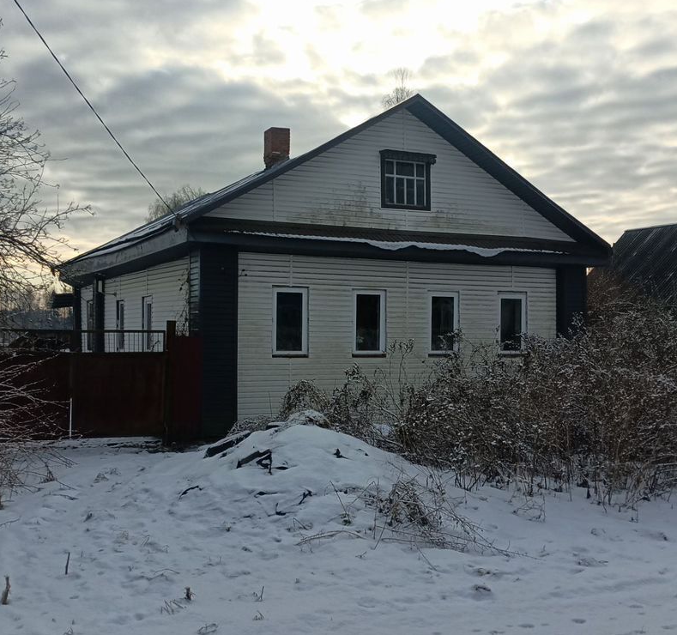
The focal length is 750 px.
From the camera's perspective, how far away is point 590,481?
8488mm

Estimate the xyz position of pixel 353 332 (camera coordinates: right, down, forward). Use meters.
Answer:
(0.29, 0.29, 14.33)

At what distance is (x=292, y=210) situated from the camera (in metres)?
13.8

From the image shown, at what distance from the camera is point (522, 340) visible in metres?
15.1

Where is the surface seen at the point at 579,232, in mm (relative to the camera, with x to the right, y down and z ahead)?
(5325, -1870, 16756)

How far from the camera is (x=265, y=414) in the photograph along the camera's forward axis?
13133 mm

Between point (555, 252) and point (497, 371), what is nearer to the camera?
point (497, 371)

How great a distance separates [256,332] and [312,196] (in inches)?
111

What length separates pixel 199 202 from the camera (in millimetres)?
15954

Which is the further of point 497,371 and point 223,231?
point 223,231

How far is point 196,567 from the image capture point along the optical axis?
560cm

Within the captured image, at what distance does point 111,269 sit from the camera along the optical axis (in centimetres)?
1787

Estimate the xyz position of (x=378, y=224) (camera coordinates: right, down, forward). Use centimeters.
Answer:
(79, -183, 1478)

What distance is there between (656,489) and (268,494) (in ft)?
14.1

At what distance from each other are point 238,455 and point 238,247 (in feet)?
19.0

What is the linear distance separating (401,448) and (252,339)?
485 cm

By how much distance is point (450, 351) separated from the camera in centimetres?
1481

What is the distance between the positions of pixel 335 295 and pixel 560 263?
18.0 feet

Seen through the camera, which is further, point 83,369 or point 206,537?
point 83,369

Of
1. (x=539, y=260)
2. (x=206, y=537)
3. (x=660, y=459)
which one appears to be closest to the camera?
(x=206, y=537)

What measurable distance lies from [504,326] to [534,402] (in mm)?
7706

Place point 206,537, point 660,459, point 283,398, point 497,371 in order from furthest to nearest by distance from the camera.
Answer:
point 283,398, point 497,371, point 660,459, point 206,537

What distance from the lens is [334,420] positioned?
9.76m
